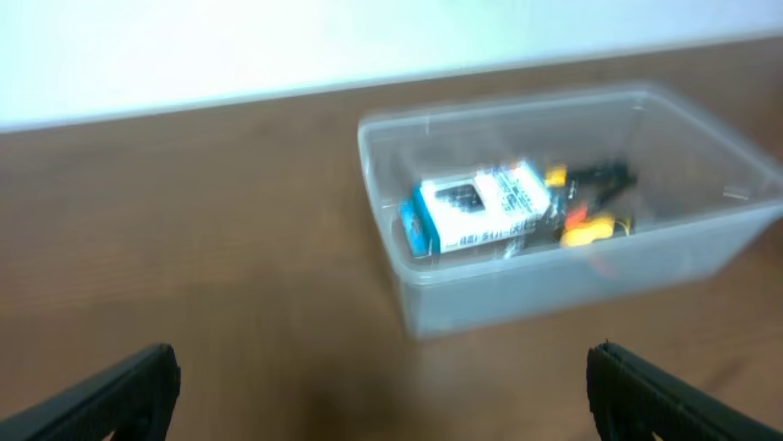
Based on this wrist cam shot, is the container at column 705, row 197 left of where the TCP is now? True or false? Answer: false
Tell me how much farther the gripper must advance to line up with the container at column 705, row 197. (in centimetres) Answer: 25.4 centimetres
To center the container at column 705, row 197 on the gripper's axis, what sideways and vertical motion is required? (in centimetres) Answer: right by 27.8 centimetres; down by 6.4 centimetres
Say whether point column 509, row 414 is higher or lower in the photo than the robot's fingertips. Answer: lower
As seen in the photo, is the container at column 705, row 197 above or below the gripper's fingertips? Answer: above
